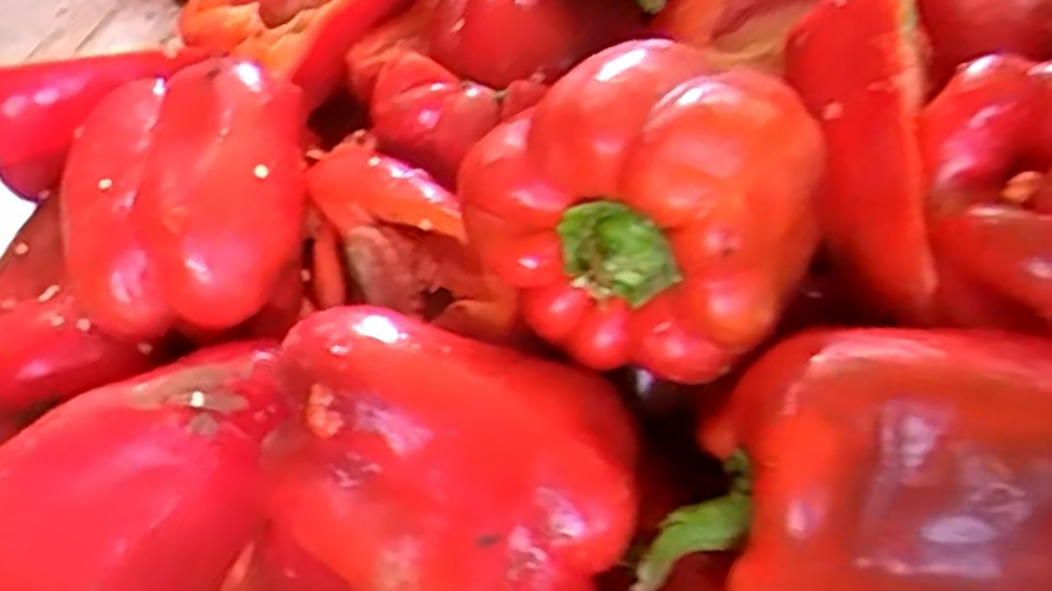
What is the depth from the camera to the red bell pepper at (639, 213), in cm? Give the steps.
Edges: (457, 180), (822, 177)
Actual size parallel to the image plane ≈ 10.7 cm
Apparent size = √((822 - 457)² + (180 - 177)²) = 365 px
Focal length ≈ 1060 px
Depth = focal length · actual size / apparent size = 1060 · 10.7 / 365 = 31.1 cm
